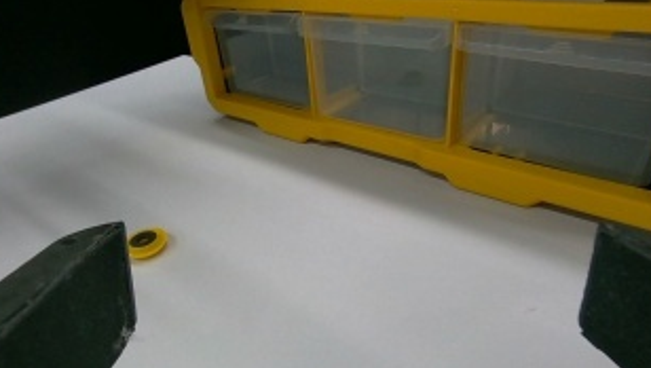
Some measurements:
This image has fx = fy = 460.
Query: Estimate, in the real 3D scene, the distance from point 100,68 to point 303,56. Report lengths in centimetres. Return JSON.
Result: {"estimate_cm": 92.5}
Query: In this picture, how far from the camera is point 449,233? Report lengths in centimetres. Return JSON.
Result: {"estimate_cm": 27.2}
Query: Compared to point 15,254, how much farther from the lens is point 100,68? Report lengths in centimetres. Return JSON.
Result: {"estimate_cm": 81.5}
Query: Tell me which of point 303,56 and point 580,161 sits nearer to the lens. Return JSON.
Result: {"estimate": "point 580,161"}
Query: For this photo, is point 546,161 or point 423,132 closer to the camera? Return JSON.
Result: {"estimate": "point 546,161"}
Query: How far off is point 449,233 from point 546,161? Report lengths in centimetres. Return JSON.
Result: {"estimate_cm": 7.6}
